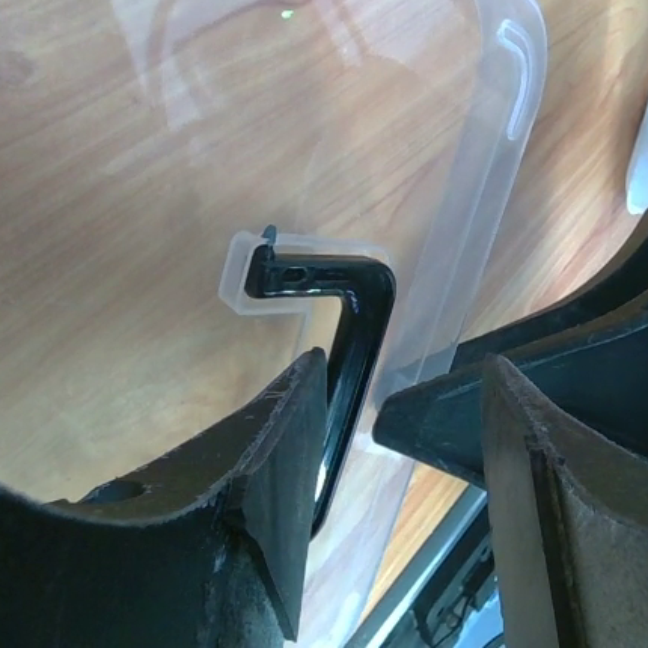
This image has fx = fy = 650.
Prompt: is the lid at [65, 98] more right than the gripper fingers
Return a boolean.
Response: false

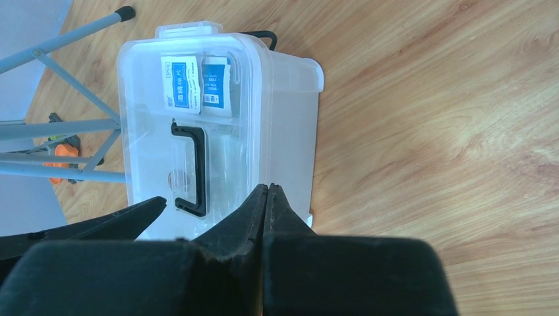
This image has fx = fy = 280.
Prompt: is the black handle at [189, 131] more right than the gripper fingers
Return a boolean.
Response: false

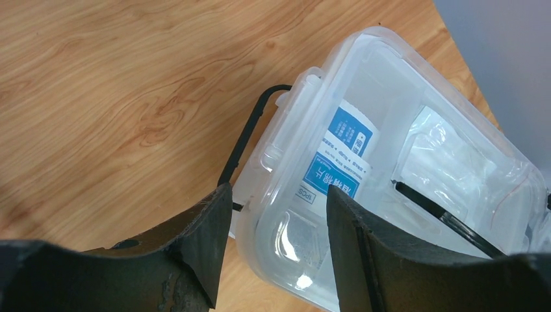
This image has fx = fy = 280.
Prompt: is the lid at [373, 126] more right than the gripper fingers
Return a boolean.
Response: true

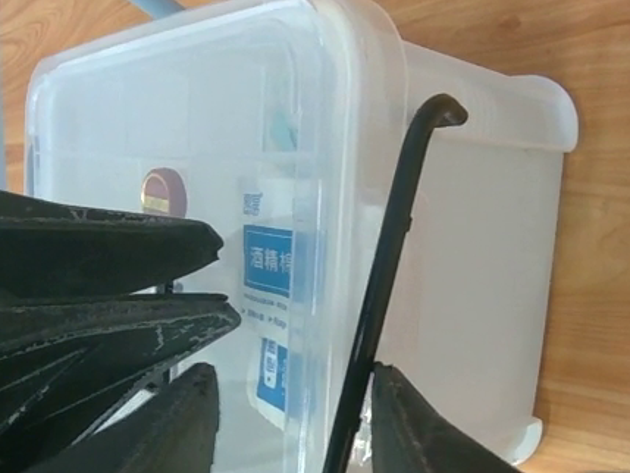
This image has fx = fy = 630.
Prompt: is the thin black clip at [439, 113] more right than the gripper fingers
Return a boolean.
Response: true

